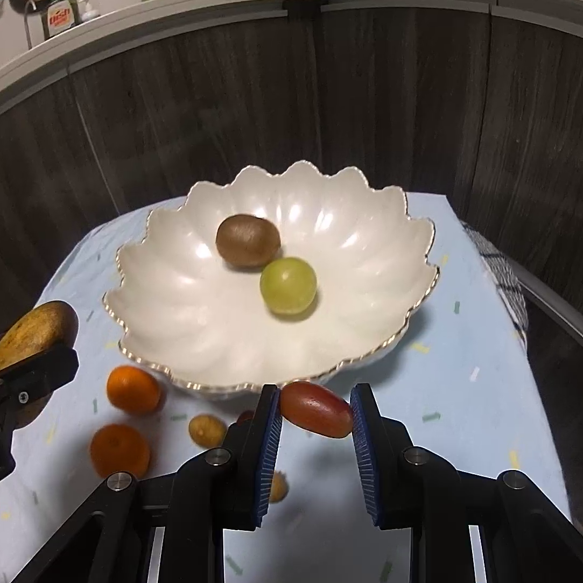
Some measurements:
If the wrist turned the camera away from the bowl at (195, 318), would it be turning left or right?
Right.
Suppose the photo fades out column by column, beginning on the right. Is the bowl at (195, 318) gone before the middle of the picture?
No.
